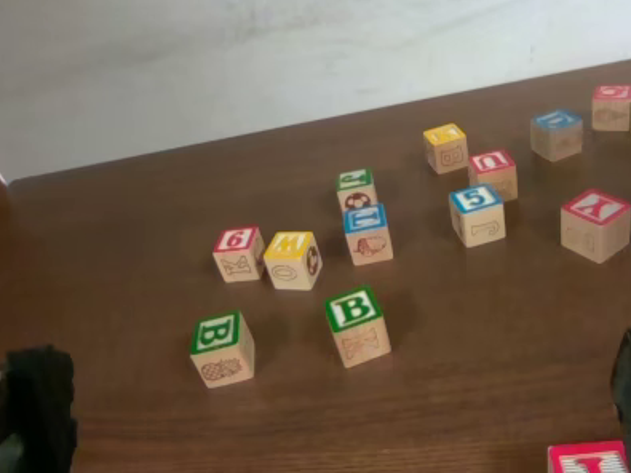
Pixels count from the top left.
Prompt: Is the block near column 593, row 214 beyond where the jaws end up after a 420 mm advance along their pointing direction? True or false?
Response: false

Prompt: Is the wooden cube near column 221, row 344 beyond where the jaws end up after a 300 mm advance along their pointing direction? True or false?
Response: false

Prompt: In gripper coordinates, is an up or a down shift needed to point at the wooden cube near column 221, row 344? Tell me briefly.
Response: Move the gripper down.

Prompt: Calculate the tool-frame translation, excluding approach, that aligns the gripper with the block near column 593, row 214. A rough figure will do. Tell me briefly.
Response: Shift 167 mm to the right and 86 mm down.

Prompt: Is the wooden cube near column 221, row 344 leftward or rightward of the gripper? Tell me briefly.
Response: Left, judging by the image.

